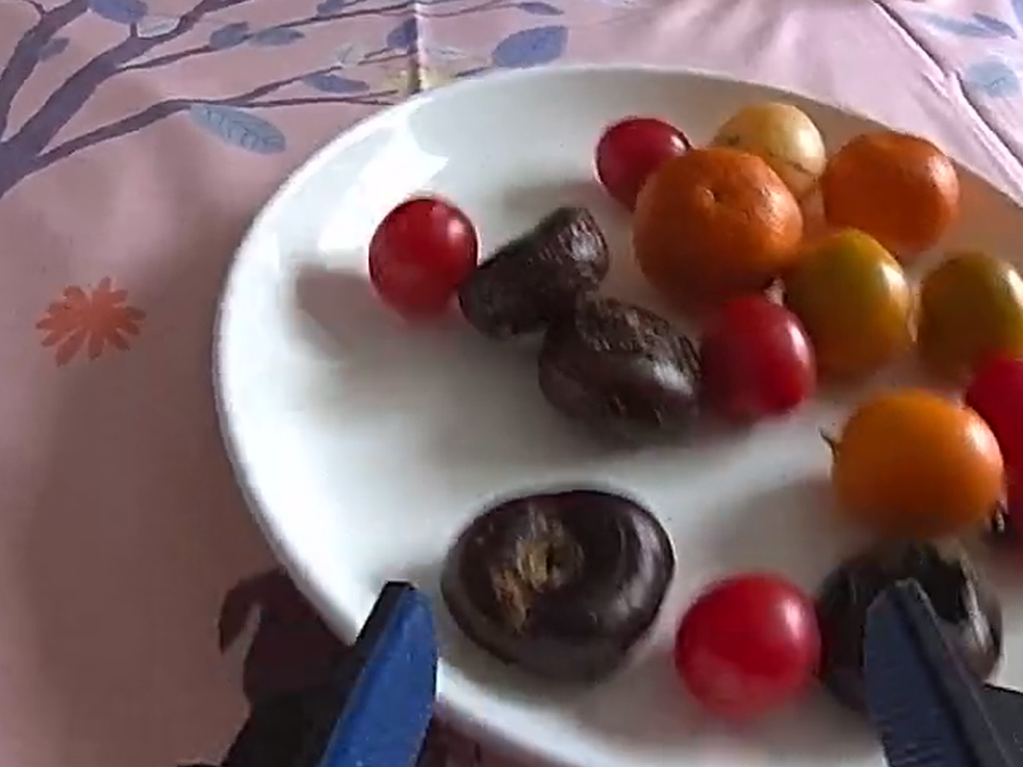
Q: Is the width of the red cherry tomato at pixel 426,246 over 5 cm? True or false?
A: False
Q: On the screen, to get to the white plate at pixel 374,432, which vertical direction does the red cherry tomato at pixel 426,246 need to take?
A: down
